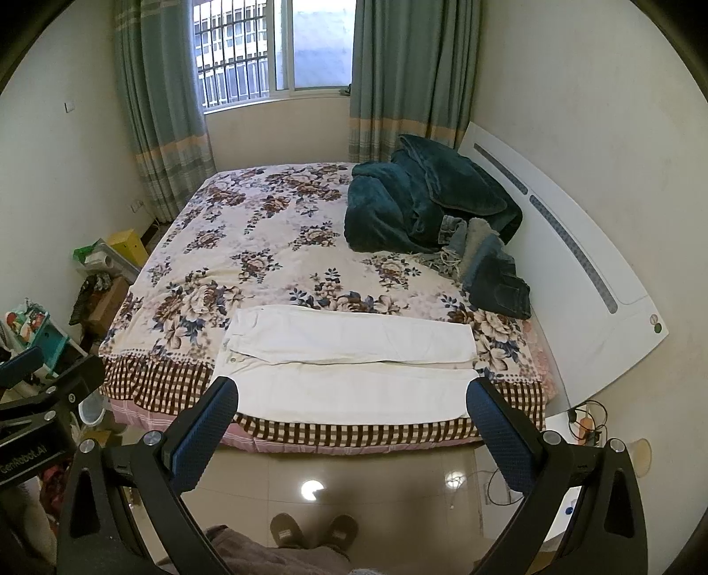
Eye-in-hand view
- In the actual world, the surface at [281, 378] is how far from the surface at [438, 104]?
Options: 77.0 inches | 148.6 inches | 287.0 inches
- 77.0 inches
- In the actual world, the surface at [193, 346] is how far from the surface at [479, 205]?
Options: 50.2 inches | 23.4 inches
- 50.2 inches
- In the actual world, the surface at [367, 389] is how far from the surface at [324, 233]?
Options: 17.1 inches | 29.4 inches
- 29.4 inches
